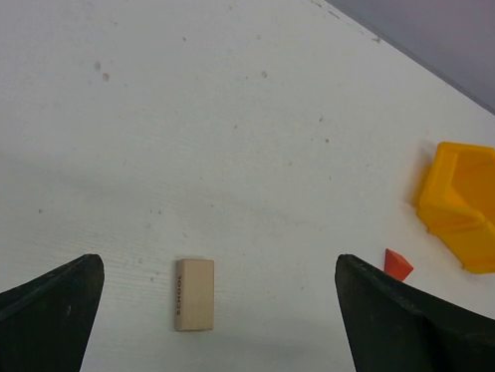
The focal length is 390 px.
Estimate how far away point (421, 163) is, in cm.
56.1
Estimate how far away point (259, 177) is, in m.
0.404
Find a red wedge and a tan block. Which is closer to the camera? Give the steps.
Red wedge: pixel (397, 264), depth ≈ 47.3 cm
Tan block: pixel (194, 293), depth ≈ 32.8 cm
Comparison: 32.8 < 47.3
Answer: tan block
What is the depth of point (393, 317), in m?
0.097
